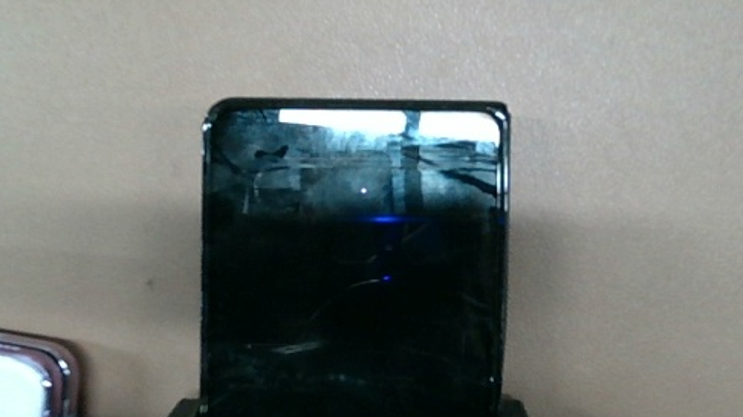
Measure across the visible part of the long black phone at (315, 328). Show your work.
True size ≈ 6.6 cm
Edges: (201, 327), (504, 330)
Size in the image = sqrt((504 - 201)^2 + (330 - 327)^2) = 303 px
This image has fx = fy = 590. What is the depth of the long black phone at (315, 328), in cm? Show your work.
Depth = focal length * true size / size in the image = 590 * 6.6 / 303 = 12.9 cm
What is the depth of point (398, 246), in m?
0.128
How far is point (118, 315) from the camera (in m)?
0.156
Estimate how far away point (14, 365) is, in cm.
14.0
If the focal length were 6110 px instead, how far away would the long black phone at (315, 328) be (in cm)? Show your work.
Depth = focal length * true size / size in the image = 6110 * 6.6 / 303 = 133.1 cm
